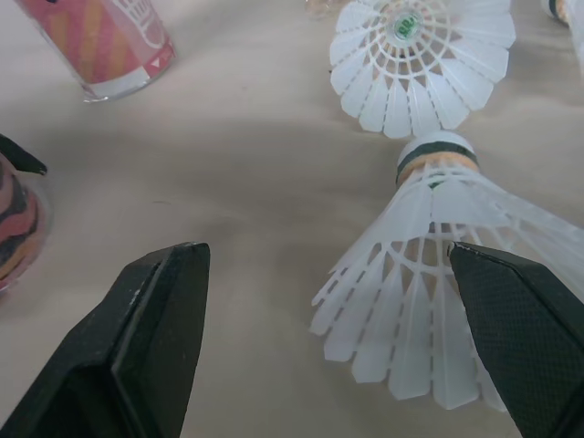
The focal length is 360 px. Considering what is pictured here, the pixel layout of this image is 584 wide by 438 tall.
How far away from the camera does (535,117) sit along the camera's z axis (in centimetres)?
14.1

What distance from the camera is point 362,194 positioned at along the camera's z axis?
13.6 cm

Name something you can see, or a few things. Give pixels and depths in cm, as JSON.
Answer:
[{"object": "shuttlecock", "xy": [429, 301], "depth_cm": 10.1}]

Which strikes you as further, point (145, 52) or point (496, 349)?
point (145, 52)

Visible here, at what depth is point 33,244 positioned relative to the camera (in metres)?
0.16

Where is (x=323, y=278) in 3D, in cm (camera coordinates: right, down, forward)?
(1.0, 2.0, 11.6)

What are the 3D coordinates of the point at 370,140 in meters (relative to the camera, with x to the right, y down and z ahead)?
(0.033, -0.034, 0.156)

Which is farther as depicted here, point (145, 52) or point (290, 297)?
point (145, 52)

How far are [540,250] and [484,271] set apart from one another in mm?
36

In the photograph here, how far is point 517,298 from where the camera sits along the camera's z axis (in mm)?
70

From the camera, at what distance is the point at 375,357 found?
0.324ft

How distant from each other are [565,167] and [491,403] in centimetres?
8.6

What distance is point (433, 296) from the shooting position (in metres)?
0.10

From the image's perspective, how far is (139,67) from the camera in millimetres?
230

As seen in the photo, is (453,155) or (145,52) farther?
(145,52)

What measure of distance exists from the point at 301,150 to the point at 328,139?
0.043ft

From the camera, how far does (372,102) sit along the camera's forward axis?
0.502 feet

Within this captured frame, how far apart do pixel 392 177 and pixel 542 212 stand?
5.1 cm
